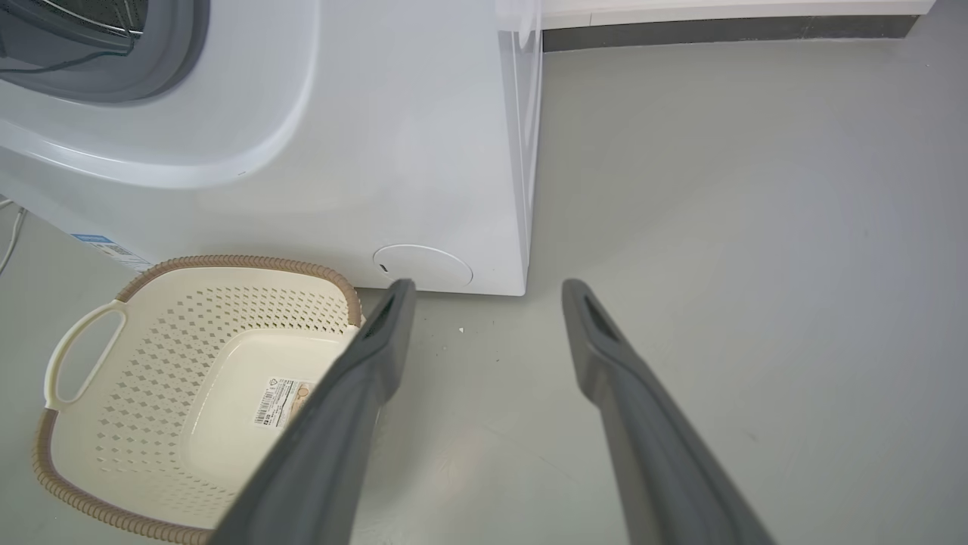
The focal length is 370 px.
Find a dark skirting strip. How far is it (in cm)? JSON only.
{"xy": [719, 31], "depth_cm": 68.4}
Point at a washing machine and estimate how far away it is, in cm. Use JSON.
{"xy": [424, 151], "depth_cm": 26.6}
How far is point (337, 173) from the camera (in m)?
0.29
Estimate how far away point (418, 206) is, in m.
0.32
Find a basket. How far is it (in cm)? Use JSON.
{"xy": [250, 261], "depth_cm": 38.8}
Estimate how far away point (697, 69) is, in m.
0.67
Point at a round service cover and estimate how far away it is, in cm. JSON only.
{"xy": [423, 265], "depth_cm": 41.0}
